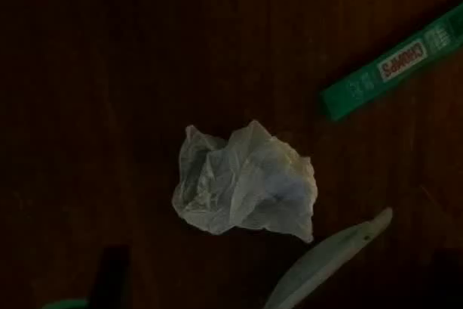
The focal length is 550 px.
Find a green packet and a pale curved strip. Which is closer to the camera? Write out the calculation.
Green packet: pixel (444, 35), depth ≈ 51.9 cm
Pale curved strip: pixel (320, 274), depth ≈ 57.1 cm
Depths: 51.9 < 57.1
Closer to the camera: green packet
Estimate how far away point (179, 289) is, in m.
0.606
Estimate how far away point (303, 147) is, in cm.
55.6
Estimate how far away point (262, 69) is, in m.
0.520
